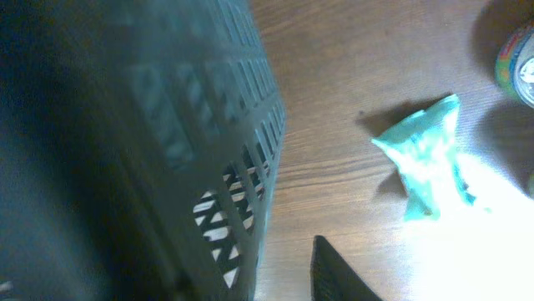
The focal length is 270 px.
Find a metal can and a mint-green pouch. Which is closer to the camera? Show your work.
Metal can: at (514, 68), depth ≈ 21.3 cm
Mint-green pouch: at (418, 145), depth ≈ 24.2 cm
Depths: 21.3 < 24.2
Closer: metal can
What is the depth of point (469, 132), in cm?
26.2
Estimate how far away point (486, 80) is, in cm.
24.4
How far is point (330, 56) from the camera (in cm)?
26.8
